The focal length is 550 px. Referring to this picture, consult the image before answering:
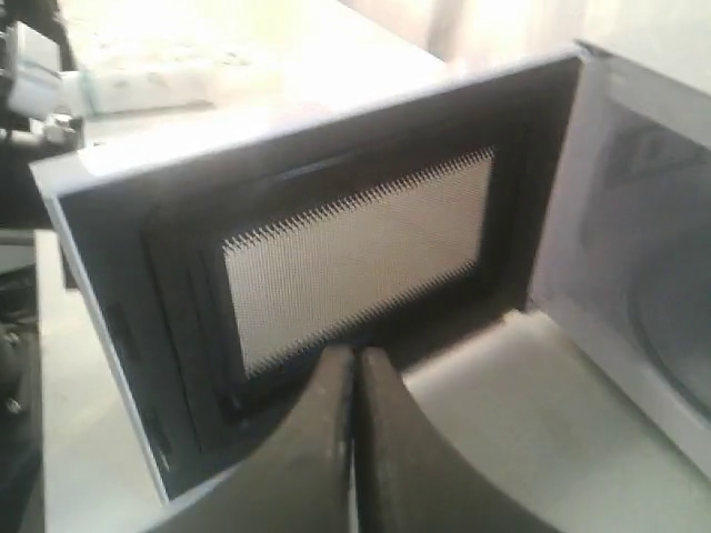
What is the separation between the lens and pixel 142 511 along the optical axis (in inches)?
14.96

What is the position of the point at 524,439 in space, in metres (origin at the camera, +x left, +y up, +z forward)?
(-0.137, -0.158, 0.443)

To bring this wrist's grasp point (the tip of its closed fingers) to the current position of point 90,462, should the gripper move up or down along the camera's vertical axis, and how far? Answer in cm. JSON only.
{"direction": "down", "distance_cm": 13.0}

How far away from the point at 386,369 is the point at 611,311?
0.375 meters

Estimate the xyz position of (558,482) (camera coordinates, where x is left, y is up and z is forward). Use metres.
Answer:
(-0.153, -0.180, 0.414)

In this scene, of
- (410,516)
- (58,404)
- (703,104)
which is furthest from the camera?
(58,404)

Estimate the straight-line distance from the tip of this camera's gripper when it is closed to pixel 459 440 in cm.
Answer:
35.6

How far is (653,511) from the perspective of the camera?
1.306 feet

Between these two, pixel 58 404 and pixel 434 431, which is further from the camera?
pixel 58 404

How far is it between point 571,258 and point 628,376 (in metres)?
0.098

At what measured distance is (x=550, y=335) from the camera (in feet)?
1.744

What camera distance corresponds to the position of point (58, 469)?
40.3 cm

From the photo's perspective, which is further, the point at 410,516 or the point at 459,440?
the point at 459,440

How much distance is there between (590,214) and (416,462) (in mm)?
372

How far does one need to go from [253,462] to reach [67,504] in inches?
15.29

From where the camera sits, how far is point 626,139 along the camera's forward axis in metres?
0.364

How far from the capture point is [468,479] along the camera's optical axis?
71 millimetres

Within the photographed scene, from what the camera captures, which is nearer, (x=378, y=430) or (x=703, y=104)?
(x=378, y=430)

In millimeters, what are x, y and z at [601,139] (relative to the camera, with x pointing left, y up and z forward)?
(-168, 71, 375)

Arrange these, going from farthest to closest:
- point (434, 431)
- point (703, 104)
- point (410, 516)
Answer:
point (703, 104), point (434, 431), point (410, 516)

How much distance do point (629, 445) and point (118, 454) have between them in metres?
0.395

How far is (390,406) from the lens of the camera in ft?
0.296

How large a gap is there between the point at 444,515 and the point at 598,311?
0.413 metres

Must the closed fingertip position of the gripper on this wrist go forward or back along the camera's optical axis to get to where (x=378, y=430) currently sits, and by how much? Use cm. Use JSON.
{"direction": "back", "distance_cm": 3.7}

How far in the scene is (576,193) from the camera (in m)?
0.406

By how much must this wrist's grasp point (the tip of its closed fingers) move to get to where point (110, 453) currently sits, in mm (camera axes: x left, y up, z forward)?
(182, -126, 295)

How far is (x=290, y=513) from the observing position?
6.1 centimetres
